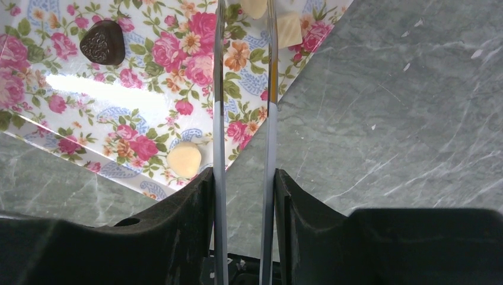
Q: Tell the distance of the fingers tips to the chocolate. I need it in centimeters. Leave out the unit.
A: 15.1
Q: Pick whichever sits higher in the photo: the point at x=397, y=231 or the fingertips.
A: The fingertips
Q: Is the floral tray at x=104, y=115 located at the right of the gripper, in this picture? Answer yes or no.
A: No
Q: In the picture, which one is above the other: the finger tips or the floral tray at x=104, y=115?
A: The floral tray at x=104, y=115
